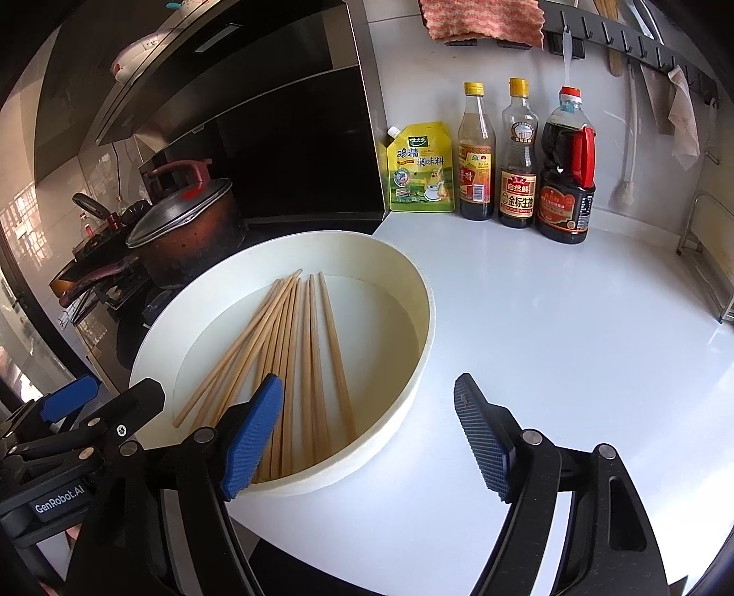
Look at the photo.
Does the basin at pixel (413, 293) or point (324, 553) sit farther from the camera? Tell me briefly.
the basin at pixel (413, 293)
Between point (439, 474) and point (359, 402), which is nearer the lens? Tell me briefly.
Point (439, 474) is the nearer one.
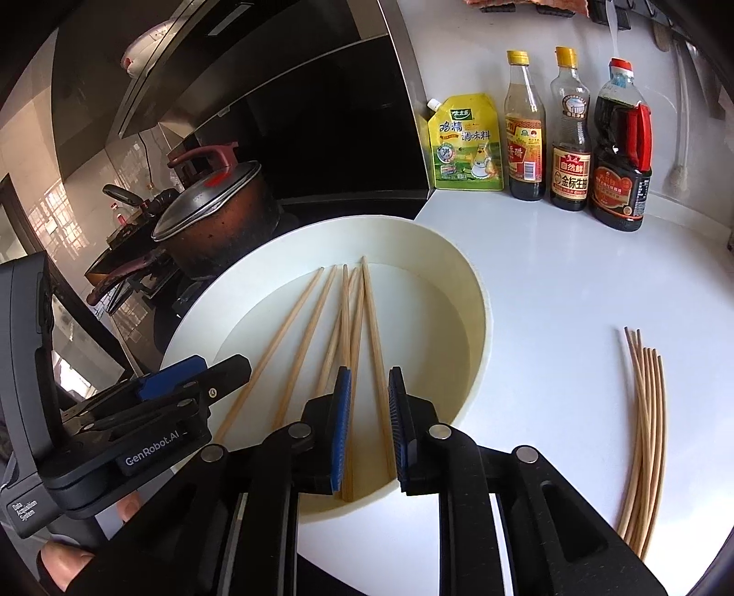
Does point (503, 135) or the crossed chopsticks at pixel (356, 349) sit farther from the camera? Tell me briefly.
point (503, 135)
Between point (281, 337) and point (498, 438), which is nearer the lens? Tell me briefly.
Point (498, 438) is the nearer one.
